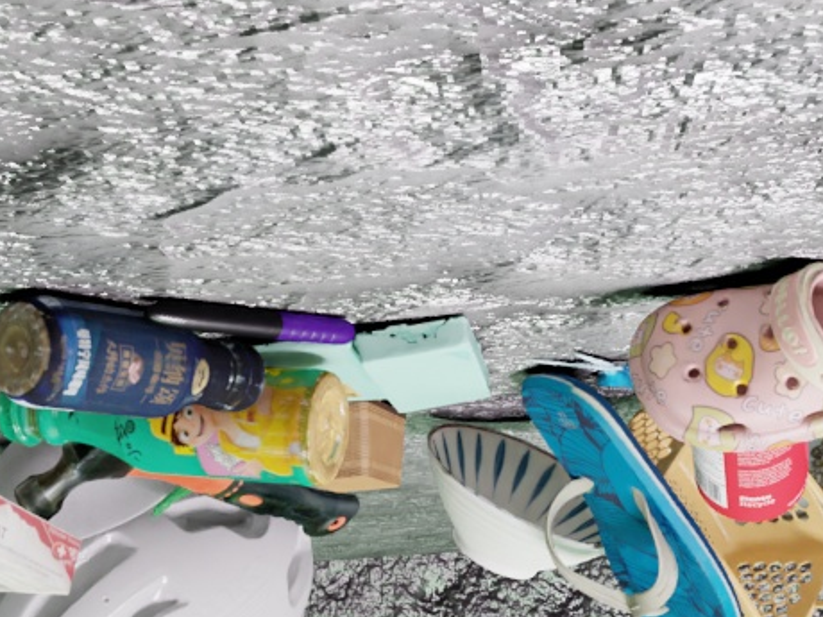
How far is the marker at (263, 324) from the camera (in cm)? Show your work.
Edges: (145, 311), (355, 336)
Actual size across the line of sight ≈ 11.2 cm
Apparent size = sqrt((355 - 145)^2 + (336 - 311)^2) = 211 px
Focal length ≈ 1640 px
Depth = focal length * actual size / apparent size = 1640 * 11.2 / 211 = 87.1 cm
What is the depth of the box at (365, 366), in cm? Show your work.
Edges: (268, 366), (475, 334)
Actual size across the line of sight ≈ 12.9 cm
Apparent size = sqrt((475 - 268)^2 + (366 - 334)^2) = 209 px
Depth = focal length * actual size / apparent size = 1640 * 12.9 / 209 = 101.2 cm
